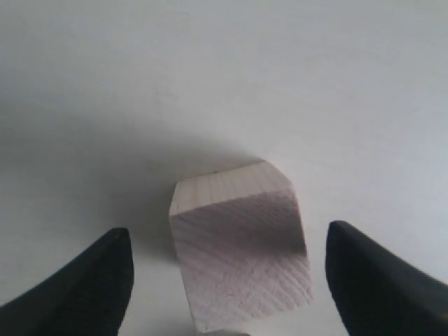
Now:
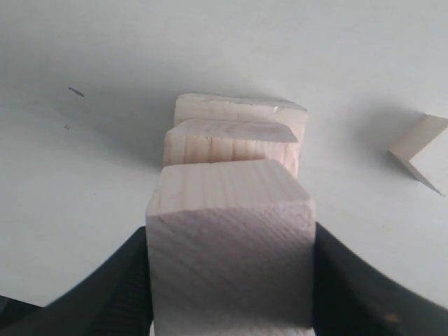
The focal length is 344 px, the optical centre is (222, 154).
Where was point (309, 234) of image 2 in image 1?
moved
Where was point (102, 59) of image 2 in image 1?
out of view
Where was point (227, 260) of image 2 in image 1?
on the gripper
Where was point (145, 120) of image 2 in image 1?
out of view
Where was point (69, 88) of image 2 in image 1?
out of view
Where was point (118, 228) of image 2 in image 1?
out of view
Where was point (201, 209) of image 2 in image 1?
moved
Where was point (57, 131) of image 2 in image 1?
out of view
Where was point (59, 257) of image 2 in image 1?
out of view
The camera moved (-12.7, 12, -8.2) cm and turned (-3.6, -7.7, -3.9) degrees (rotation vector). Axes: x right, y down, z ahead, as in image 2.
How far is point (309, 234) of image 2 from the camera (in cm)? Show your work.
In image 1: it moved, so can't triangulate
Depth by eye: about 10.0 cm
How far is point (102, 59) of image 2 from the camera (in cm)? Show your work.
In image 1: out of view, so can't triangulate
Depth by eye: about 28.3 cm
